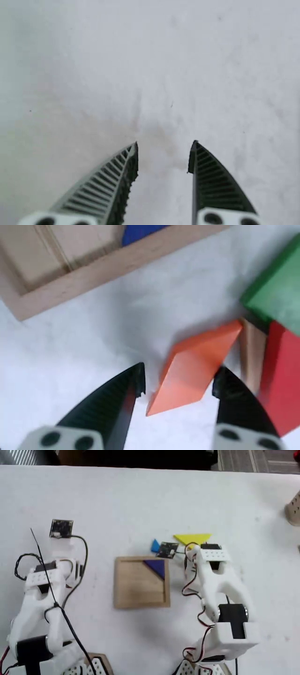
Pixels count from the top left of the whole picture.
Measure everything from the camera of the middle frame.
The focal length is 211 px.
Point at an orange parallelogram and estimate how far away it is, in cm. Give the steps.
Location: (197, 368)
Endpoints: (169, 354), (212, 379)
Apparent size = sqrt((212 - 169)**2 + (379 - 354)**2) = 50 px
True size ~ 2.9 cm
Distance from the camera = focal length * true size / apparent size = 211 * 2.9 / 50 = 12.2 cm
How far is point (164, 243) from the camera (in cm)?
9.2
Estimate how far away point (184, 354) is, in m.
0.113
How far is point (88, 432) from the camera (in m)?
0.074
